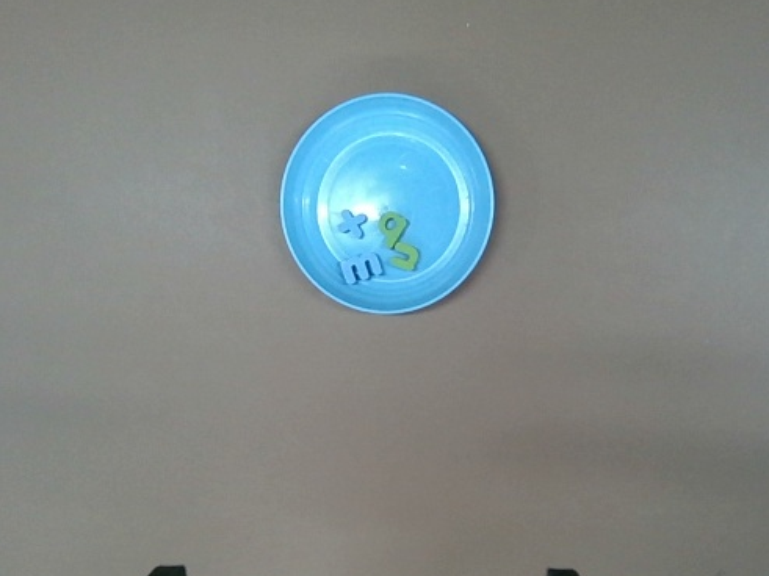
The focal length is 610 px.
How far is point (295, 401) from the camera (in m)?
0.62
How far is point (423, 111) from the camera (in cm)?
55.0
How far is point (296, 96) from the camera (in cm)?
57.3
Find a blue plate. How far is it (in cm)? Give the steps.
Position in the image: (387, 187)
Edges: (311, 127), (464, 279)
Size in the image = sqrt((464 - 311)**2 + (279 - 127)**2) = 216 px
True size ~ 20.0 cm
Depth = focal length * true size / size in the image = 610 * 20.0 / 216 = 56.5 cm
